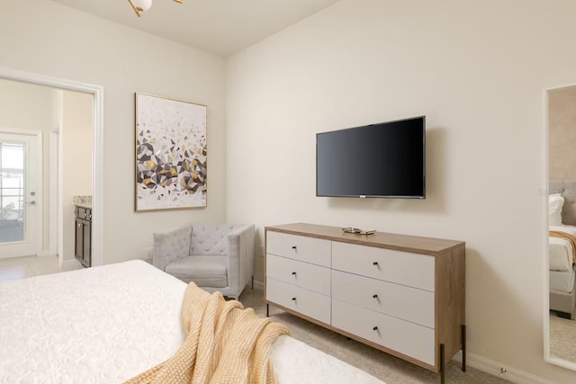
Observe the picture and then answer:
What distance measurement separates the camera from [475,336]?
2084 millimetres

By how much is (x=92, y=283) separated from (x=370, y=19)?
274 cm

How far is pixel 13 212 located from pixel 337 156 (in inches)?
214

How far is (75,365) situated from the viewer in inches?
39.5

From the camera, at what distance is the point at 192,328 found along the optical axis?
1.13 m

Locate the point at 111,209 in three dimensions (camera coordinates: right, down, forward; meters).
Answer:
(-1.79, 0.17, 3.22)

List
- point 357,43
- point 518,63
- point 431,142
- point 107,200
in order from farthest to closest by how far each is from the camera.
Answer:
point 107,200 → point 357,43 → point 431,142 → point 518,63

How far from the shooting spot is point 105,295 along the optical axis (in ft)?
5.21

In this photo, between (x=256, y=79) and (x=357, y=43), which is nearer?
(x=357, y=43)

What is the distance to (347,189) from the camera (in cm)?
266

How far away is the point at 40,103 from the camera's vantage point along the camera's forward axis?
519cm

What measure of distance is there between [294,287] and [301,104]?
174 centimetres

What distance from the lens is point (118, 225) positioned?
10.7 ft

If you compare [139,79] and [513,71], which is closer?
[513,71]

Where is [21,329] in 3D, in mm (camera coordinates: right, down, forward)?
(-1026, 529, 1226)

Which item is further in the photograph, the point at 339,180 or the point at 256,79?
the point at 256,79

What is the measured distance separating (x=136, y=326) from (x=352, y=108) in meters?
2.26

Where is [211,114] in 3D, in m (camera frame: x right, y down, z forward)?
(-0.96, -0.97, 3.99)

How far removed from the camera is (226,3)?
287 cm

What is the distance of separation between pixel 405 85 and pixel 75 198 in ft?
15.1

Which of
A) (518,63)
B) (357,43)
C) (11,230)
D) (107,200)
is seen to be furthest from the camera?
(11,230)

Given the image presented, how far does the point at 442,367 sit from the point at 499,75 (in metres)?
1.79

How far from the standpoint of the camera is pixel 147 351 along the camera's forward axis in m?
1.10
